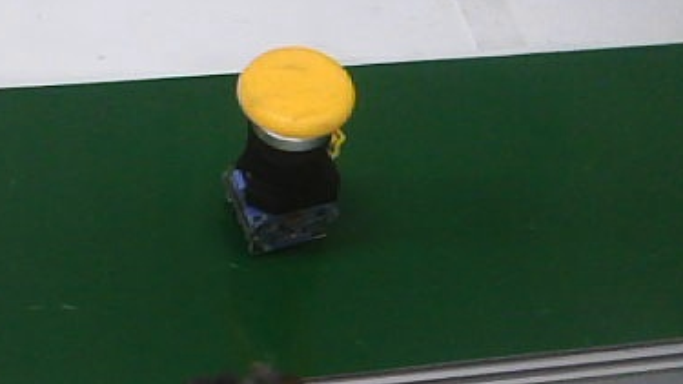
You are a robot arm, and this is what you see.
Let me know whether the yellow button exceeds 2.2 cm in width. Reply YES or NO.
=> YES
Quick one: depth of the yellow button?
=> 28.3 cm
